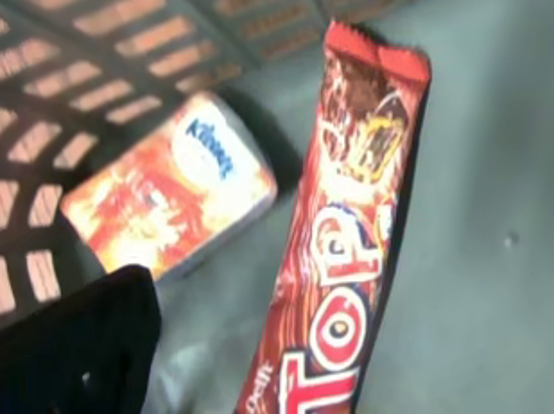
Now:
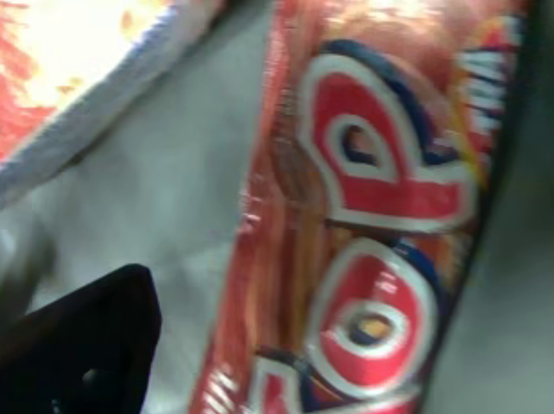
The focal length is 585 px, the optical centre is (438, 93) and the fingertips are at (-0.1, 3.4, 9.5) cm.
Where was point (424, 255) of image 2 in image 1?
[364, 292]
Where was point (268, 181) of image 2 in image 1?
[290, 273]
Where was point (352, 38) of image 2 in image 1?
[336, 202]
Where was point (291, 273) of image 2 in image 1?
[301, 311]
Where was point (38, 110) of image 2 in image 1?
[207, 232]
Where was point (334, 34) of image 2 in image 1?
[329, 201]
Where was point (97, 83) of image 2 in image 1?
[234, 221]
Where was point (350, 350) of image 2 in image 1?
[330, 342]
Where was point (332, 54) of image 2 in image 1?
[328, 209]
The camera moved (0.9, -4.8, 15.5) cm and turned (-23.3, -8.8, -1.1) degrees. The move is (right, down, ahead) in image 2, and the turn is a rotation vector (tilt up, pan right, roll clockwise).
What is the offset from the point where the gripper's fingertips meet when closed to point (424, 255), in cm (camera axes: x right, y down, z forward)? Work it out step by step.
In image 1: (364, 292)
Lens distortion: small
Without the rotation = (364, 292) rotated by (23.3, 8.8, 1.1) degrees = (456, 45)
Shift in y = 45 − 255 = -210 px
Pixels from centre = 45 − 93 = -48 px
Depth = (focal length × move down − pixels from centre × move ahead) ÷ shift = (585 × (-4.8) − (-48) × 15.5) ÷ (-210) = (-2808 − (-744)) ÷ (-210) = -2064 ÷ (-210) = 9.8 cm
Right of the camera = (x − centre x) × depth ÷ focal length = (424 − 438) × 9.8 ÷ 585 = -0.2 cm
Down from the camera = (y − centre y) × depth ÷ focal length = (255 − 93) × 9.8 ÷ 585 = 2.7 cm
From the fingertips = (right, down, depth) − fingertips = (-0.2, 2.7, 9.8) − (-0.1, 3.4, 9.5) = (-0.1, -0.7, 0.3) cm
Would closing now pinch that exact spot? maybe
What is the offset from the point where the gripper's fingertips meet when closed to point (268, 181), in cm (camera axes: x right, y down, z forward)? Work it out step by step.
In image 1: (290, 273)
Lens distortion: small
Without the rotation = (290, 273) rotated by (23.3, 8.8, 1.1) degrees = (387, 26)
Shift in y = 26 − 181 = -155 px
Pixels from centre = 26 − 93 = -67 px
Depth = (focal length × move down − pixels from centre × move ahead) ÷ shift = (585 × (-4.8) − (-67) × 15.5) ÷ (-155) = (-2808 − (-1038.5)) ÷ (-155) = -1769.5 ÷ (-155) = 11.4 cm
Right of the camera = (x − centre x) × depth ÷ focal length = (268 − 438) × 11.4 ÷ 585 = -3.3 cm
Down from the camera = (y − centre y) × depth ÷ focal length = (181 − 93) × 11.4 ÷ 585 = 1.7 cm
From the fingertips = (right, down, depth) − fingertips = (-3.3, 1.7, 11.4) − (-0.1, 3.4, 9.5) = (-3.2, -1.7, 1.9) cm
Would closing now pinch that exact spot? no
